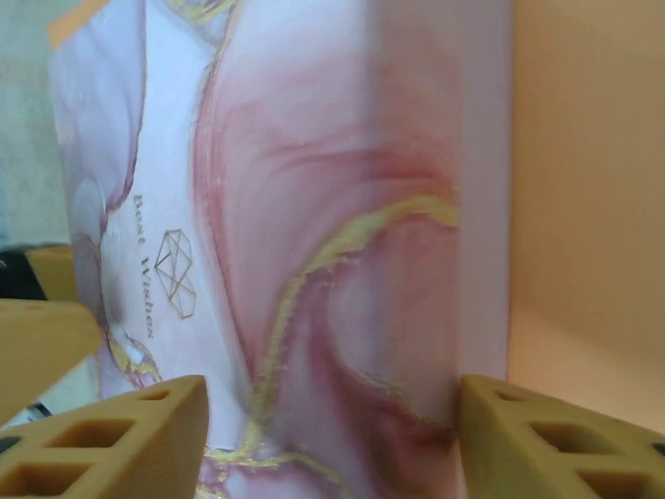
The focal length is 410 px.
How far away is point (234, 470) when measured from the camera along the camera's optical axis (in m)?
0.102

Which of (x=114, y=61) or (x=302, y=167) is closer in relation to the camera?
(x=302, y=167)

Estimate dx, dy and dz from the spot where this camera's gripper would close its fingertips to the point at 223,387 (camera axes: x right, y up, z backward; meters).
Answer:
(-0.027, -0.001, -0.007)

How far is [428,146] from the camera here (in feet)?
0.250

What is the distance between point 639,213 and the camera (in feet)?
0.328

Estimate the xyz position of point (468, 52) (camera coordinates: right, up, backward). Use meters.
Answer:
(0.029, 0.041, -0.086)

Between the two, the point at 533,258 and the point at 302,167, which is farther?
the point at 533,258

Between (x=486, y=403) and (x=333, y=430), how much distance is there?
30 mm

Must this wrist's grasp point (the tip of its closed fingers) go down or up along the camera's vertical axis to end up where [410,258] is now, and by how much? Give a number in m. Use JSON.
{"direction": "up", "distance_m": 0.032}

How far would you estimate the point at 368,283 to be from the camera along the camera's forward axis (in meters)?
0.074

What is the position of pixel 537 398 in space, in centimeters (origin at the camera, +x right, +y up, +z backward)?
(4.0, -2.9, -7.9)

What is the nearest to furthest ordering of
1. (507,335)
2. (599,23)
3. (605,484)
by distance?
(605,484)
(599,23)
(507,335)

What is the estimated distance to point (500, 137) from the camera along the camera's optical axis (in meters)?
0.104

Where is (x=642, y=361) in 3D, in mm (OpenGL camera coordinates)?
(80, -29, -104)

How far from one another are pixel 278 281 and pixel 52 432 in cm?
4.6

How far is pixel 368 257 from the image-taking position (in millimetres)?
73

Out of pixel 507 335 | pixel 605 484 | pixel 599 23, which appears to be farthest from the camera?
pixel 507 335

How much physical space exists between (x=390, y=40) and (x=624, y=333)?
9.5 centimetres

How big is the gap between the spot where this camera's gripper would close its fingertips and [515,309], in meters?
0.064

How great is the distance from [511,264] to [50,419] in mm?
117

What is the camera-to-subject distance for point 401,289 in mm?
75

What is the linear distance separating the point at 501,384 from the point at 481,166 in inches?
1.92

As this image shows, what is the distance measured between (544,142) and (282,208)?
0.254 ft

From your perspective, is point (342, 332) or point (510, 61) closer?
point (342, 332)

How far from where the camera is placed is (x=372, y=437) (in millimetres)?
78

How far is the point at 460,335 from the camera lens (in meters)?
0.092

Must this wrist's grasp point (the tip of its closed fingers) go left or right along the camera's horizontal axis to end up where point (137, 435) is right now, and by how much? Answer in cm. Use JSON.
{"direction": "left", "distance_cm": 3.2}
